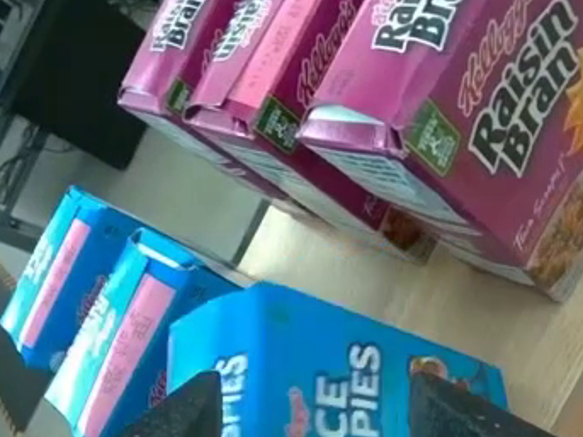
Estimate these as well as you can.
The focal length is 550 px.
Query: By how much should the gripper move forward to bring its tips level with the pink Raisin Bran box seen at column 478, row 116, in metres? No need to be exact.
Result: 0.05
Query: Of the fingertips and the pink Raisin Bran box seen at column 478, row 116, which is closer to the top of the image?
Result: The pink Raisin Bran box seen at column 478, row 116
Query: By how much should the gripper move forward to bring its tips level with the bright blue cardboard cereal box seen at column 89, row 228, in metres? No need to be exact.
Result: 0.12
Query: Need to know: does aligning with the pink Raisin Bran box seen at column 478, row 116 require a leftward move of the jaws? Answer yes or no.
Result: No
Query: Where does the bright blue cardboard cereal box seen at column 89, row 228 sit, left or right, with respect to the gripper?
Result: left
